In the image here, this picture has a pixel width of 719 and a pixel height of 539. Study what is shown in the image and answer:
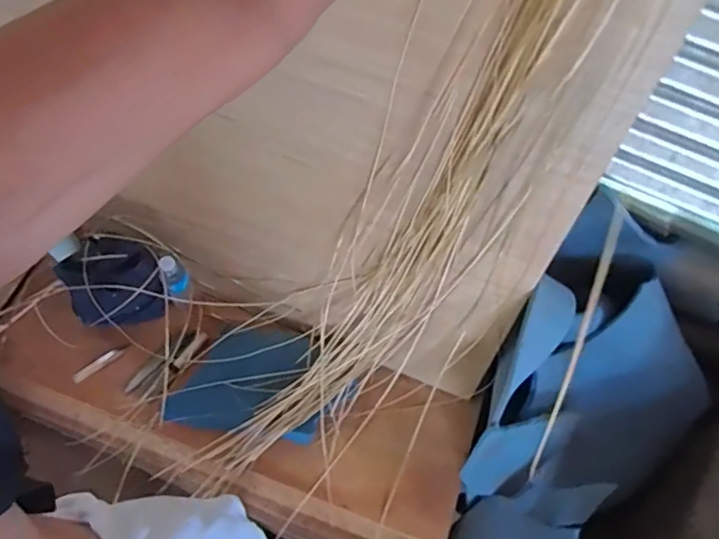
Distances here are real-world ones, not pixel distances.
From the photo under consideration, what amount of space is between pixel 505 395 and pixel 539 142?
0.434 metres

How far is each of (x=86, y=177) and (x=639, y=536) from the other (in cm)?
123.0

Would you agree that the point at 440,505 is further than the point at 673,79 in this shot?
Yes

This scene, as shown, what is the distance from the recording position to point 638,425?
1.120m

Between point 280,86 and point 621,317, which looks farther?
point 621,317

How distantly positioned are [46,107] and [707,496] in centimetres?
110.2

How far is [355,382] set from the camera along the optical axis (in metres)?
1.088

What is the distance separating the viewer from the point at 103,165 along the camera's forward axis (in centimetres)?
23.4

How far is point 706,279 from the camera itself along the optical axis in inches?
40.81

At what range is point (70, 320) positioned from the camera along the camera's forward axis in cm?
118.8

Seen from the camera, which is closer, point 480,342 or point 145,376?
point 480,342

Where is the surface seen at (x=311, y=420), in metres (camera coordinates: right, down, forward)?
(-0.096, 0.303, 1.077)

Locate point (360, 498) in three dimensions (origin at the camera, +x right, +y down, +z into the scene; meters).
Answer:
(0.002, 0.455, 1.067)

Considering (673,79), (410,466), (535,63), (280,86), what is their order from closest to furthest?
(535,63), (673,79), (280,86), (410,466)

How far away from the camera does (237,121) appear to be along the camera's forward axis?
0.939 metres

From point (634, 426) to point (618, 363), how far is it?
175mm

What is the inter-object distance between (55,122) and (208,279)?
0.997m

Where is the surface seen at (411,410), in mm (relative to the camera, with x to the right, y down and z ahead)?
(109, 295, 1122)

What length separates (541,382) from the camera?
1.003m

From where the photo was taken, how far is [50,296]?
122.2 centimetres

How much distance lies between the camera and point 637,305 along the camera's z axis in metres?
1.013

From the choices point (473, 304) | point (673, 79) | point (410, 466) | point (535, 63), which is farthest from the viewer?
point (410, 466)

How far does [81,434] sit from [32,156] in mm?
1165
